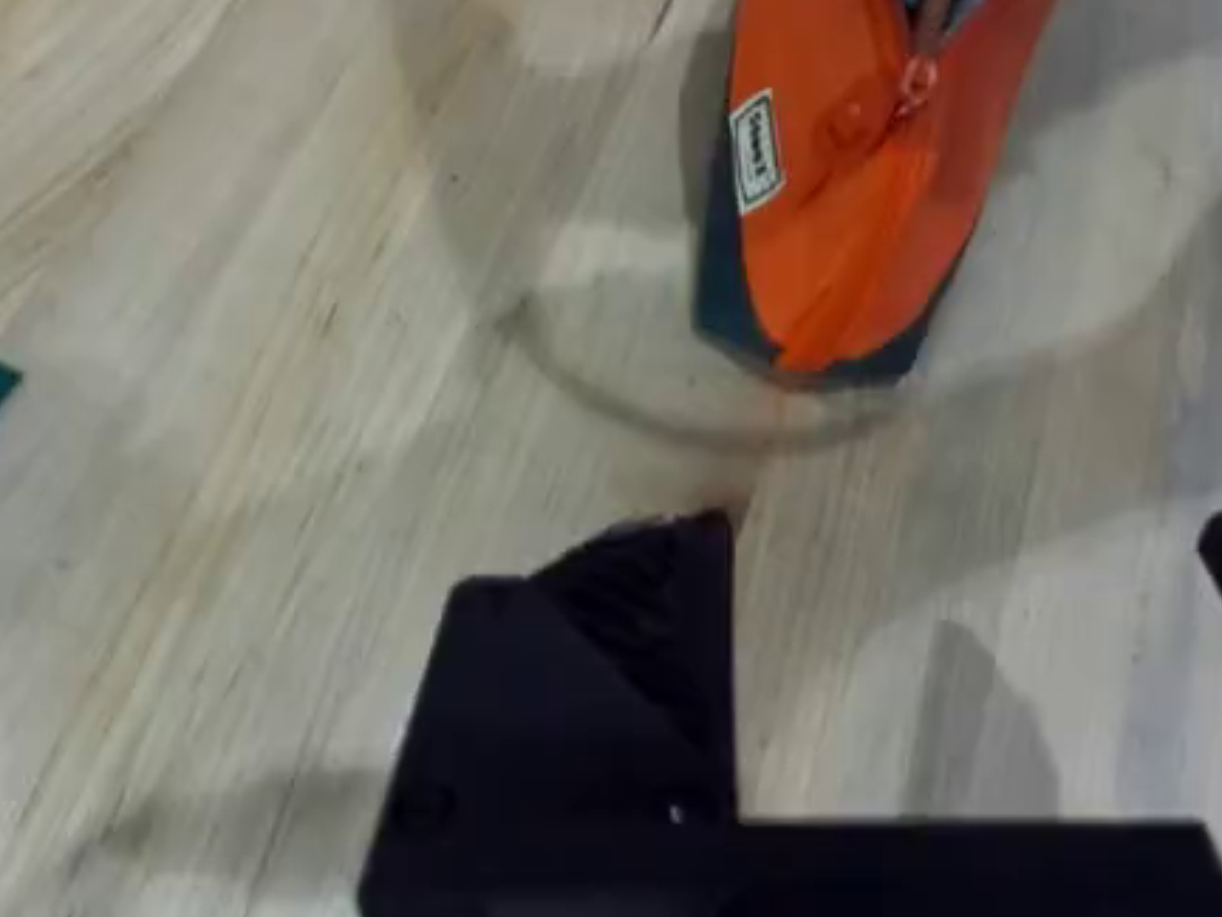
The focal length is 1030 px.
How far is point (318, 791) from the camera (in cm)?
28.0
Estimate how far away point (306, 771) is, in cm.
28.1
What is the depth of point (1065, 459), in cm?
36.2
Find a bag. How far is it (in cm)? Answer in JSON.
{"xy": [852, 182], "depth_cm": 29.3}
